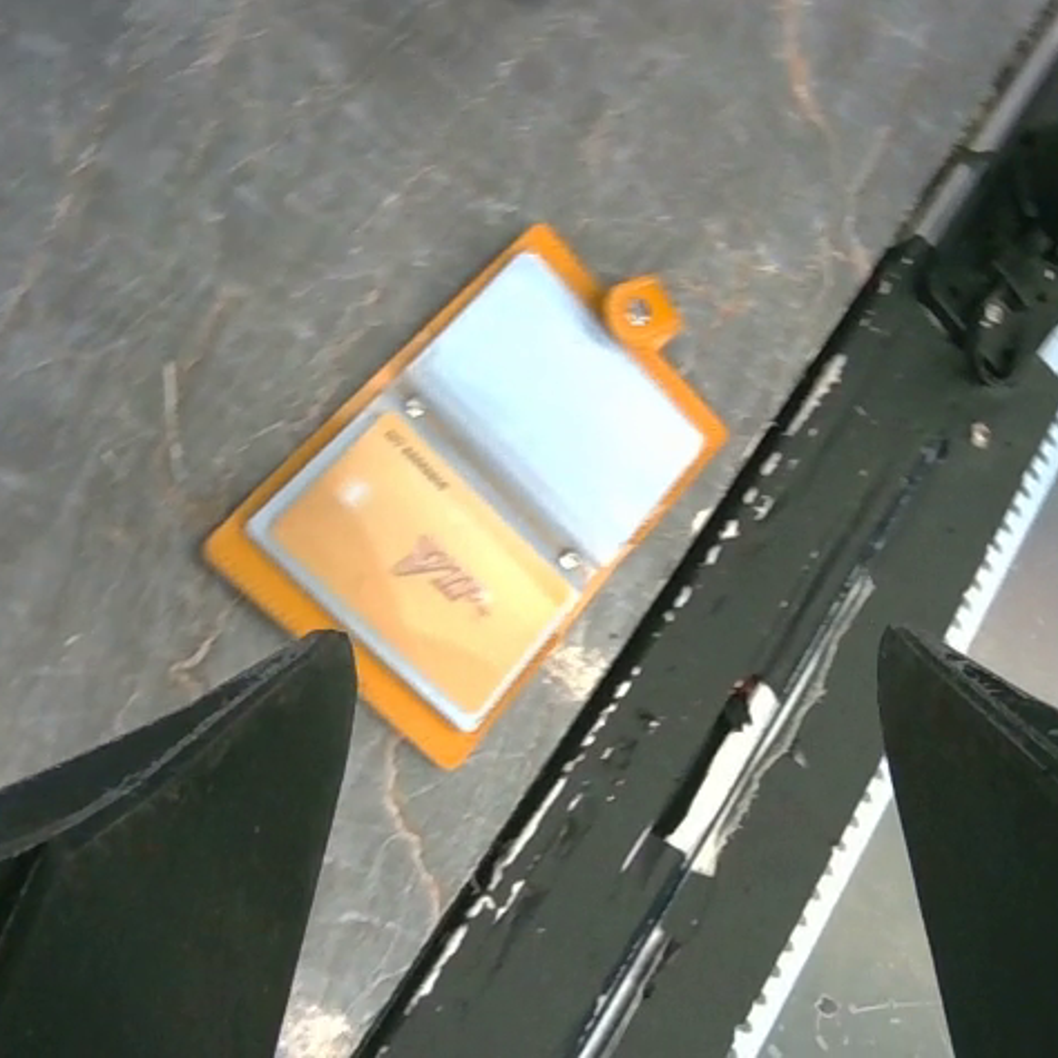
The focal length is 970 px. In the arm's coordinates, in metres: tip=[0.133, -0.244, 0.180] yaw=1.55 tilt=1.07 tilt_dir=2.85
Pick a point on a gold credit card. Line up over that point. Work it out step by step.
Gold credit card: pixel (422, 568)
Spot straight below the gripper: (372, 649)
Gap right in the picture ≈ 0.012 m
Gap up in the picture ≈ 0.025 m
Picture right, in the arm's axes = (cos(yaw), sin(yaw)) = (cos(1.55), sin(1.55)) = (0.021, 1.000)
Picture up, in the arm's axes = (-sin(yaw), cos(yaw)) = (-1.000, 0.021)
Move = gap right × picture right + gap up × picture up = 0.012 × (0.021, 1.000) + 0.025 × (-1.000, 0.021) = (-0.025, 0.013) m
Target = tip + move = (0.133, -0.244) + (-0.025, 0.013) = (0.108, -0.231) m
Distance to move = √((-0.025)² + 0.013²) = 0.028 m
Lined up before the move (within 0.02 m)? 0.028 ≥ 0.02, so no
